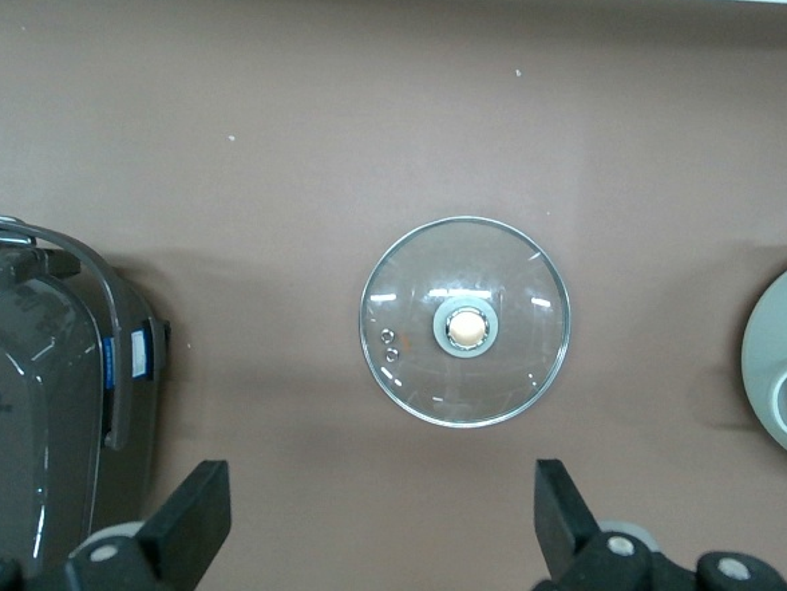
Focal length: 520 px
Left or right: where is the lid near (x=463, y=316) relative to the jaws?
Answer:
Right
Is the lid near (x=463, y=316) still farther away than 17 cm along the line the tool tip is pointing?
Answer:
Yes
